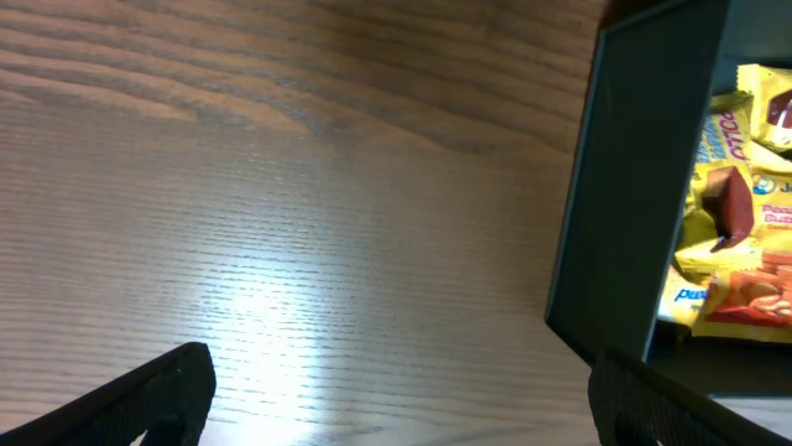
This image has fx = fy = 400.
| finger alignment to the yellow packet near x=762, y=81 | Right by 0.222 meters / up by 0.044 meters |
